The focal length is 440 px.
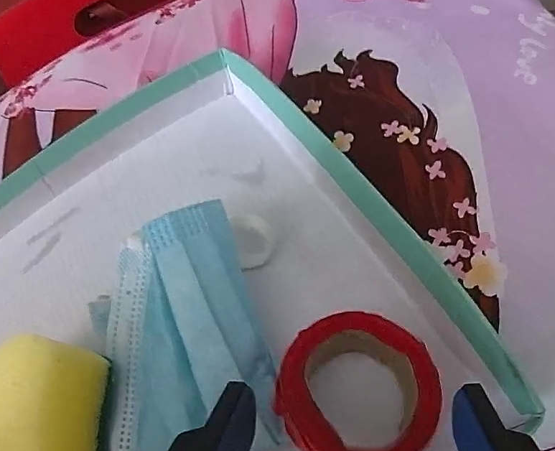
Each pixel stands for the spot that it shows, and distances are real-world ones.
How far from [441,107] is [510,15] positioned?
130 mm

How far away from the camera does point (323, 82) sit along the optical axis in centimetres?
24.2

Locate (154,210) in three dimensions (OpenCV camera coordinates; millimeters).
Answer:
(-62, -8, 214)

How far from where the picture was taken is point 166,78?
0.753 feet

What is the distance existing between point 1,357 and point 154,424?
0.220 feet

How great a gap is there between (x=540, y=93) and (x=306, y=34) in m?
0.152

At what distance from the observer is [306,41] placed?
26.7 centimetres

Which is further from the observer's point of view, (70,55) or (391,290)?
(70,55)

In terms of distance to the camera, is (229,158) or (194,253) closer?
(194,253)

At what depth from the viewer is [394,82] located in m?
0.232

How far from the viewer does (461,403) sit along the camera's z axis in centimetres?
9.6

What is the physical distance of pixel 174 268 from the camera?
0.486ft

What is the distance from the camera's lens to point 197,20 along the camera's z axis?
0.309m

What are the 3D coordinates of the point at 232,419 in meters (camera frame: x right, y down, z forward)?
(-0.012, 0.046, 0.099)

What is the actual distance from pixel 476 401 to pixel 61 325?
181 millimetres

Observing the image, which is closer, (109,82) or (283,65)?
(283,65)

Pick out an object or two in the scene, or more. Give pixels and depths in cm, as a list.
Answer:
- red tape roll [360,405]: 14.7 cm
- folded blue face mask [192,329]: 14.1 cm

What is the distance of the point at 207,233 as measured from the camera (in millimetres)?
157
